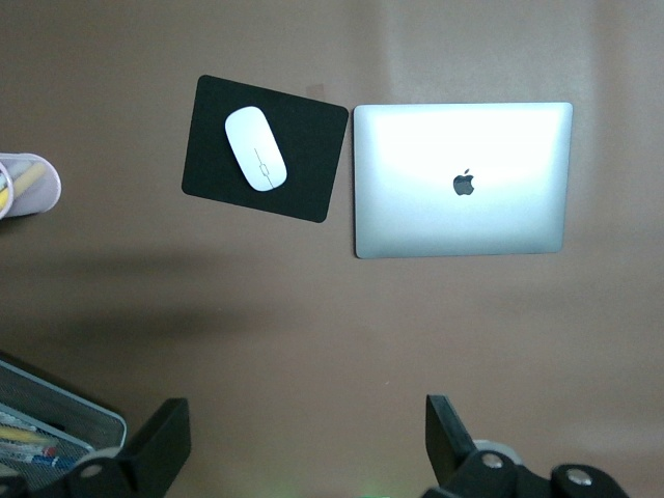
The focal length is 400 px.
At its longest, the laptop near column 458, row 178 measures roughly 30 cm.
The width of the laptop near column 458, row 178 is 21 cm.
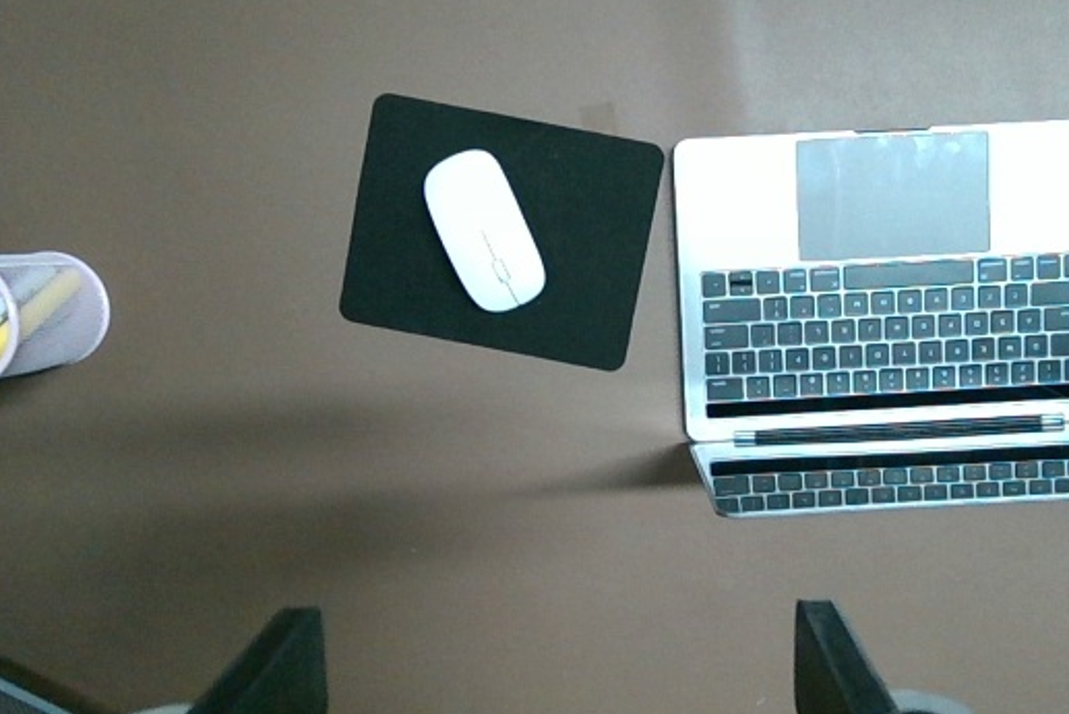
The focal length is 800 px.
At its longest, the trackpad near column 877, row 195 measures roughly 13 cm.
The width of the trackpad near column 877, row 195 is 8 cm.
